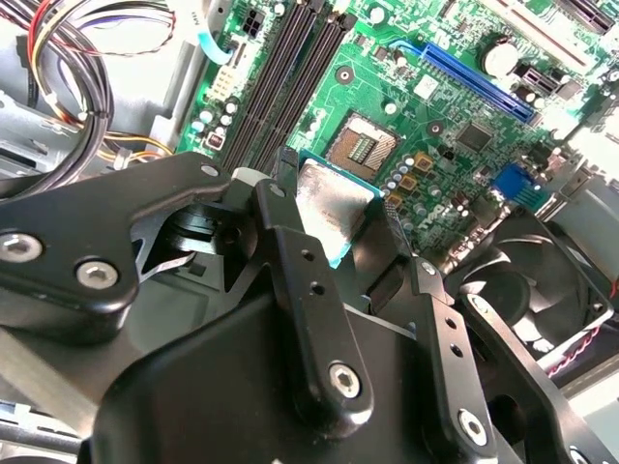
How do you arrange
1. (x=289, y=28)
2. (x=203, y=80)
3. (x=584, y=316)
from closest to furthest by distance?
(x=584, y=316)
(x=289, y=28)
(x=203, y=80)

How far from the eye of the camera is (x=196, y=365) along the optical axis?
0.062 m

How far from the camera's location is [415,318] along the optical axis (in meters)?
0.103

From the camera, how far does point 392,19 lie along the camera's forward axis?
228 millimetres

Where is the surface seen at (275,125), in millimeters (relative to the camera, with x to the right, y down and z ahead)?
(-23, -72, 262)

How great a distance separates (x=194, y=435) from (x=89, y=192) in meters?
0.053

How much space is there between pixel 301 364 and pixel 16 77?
12.07 inches

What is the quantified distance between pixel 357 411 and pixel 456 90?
0.245m

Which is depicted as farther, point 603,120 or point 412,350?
point 603,120

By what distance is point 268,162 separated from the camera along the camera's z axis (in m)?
0.279

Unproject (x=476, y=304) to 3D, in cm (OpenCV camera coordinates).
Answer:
(5.4, 2.4, 12.2)

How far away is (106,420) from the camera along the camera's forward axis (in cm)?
5.2

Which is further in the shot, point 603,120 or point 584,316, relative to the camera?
point 603,120

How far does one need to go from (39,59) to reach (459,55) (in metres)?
0.236

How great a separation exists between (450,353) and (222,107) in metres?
0.222

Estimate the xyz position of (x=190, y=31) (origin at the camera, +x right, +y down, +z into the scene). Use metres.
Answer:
(-0.072, -0.121, 0.231)

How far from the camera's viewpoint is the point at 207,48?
19.2 cm

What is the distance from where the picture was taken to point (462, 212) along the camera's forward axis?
30.0cm

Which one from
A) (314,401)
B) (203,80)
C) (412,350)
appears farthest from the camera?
(203,80)

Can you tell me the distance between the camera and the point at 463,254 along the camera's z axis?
12.71 inches

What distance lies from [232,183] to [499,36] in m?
0.210

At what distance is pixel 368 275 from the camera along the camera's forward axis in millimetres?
137

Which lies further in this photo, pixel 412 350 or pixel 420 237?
pixel 420 237
